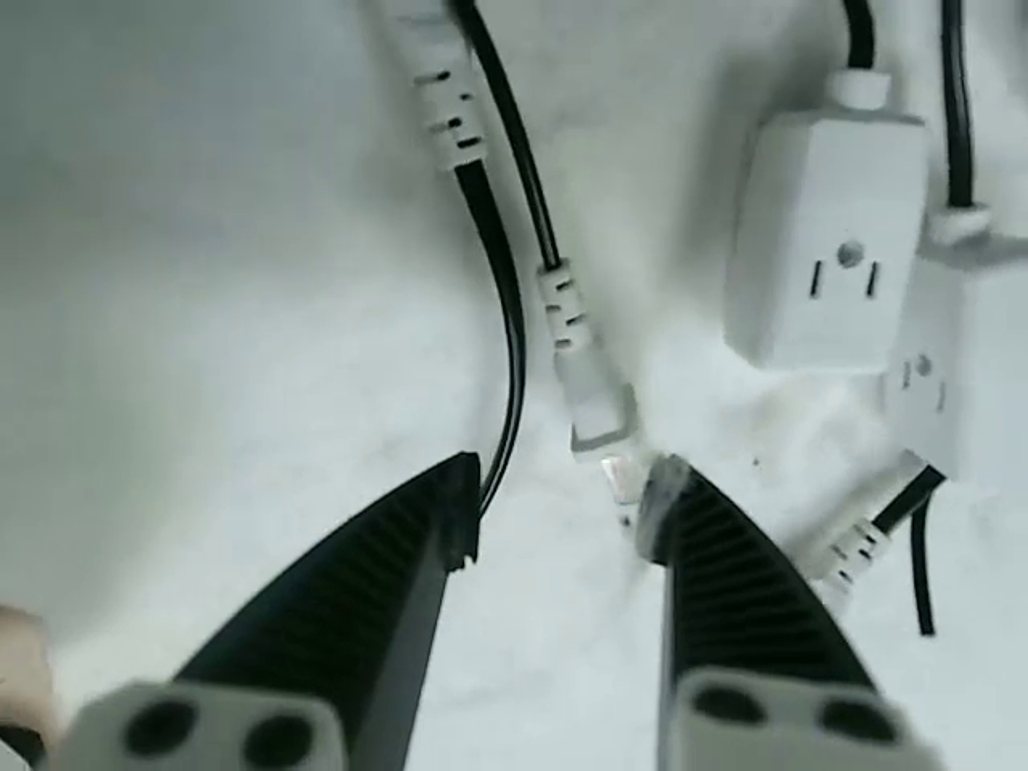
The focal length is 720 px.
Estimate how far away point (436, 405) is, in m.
0.156
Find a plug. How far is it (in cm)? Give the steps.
Location: (837, 185)
Edge pixels: (798, 369), (861, 71)
Size in the image = √((861 − 798)² + (369 − 71)²) = 305 px
Real size ≈ 5.5 cm
Depth = focal length × real size ÷ size in the image = 720 × 5.5 ÷ 305 = 13.0 cm
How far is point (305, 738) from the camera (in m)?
0.071
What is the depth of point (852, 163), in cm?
13.2
